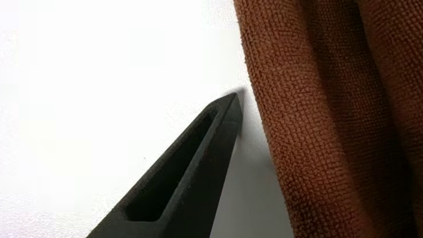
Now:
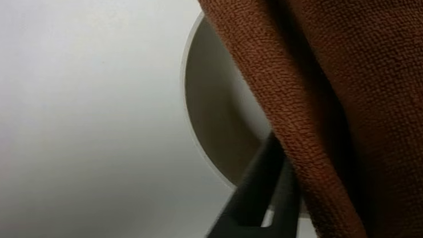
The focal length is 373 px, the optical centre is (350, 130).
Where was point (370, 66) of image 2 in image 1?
moved
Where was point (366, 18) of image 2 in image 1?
moved
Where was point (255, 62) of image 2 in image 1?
moved
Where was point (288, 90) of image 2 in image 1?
moved
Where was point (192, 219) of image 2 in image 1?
out of view
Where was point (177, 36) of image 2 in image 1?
out of view
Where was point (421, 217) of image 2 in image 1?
moved
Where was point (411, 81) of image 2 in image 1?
moved
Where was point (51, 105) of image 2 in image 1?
out of view
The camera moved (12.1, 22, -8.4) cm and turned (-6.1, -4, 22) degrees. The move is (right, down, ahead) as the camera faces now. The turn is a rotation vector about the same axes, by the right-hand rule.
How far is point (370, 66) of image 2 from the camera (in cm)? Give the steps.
Same point in image 1: it moved, so can't triangulate
Estimated depth ≈ 10.9 cm
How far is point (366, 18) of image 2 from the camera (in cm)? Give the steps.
Same point in image 1: it moved, so can't triangulate
Estimated depth ≈ 10.8 cm
